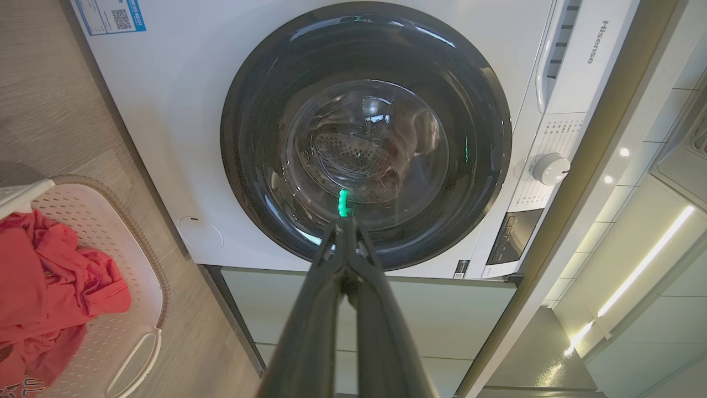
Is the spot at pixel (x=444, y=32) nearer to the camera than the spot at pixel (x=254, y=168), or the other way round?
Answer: The spot at pixel (x=444, y=32), I think.
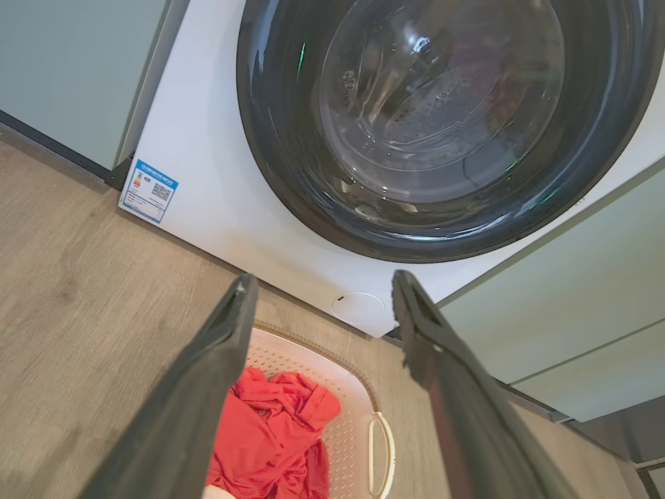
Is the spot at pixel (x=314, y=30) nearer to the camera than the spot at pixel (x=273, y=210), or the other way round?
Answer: The spot at pixel (x=314, y=30), I think.
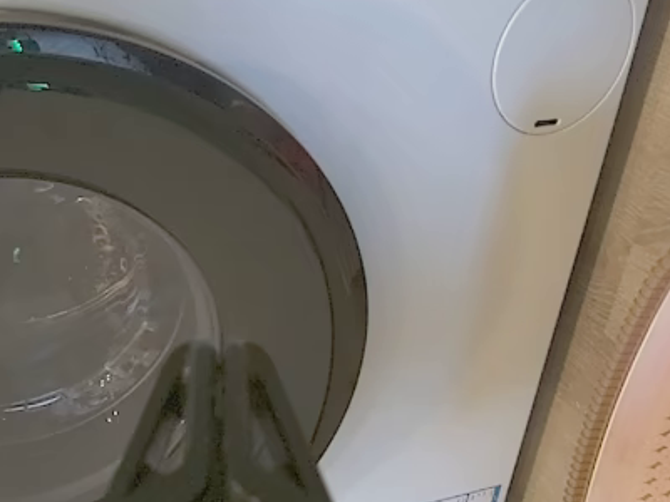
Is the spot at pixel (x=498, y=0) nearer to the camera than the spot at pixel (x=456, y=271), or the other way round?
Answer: The spot at pixel (x=498, y=0), I think.
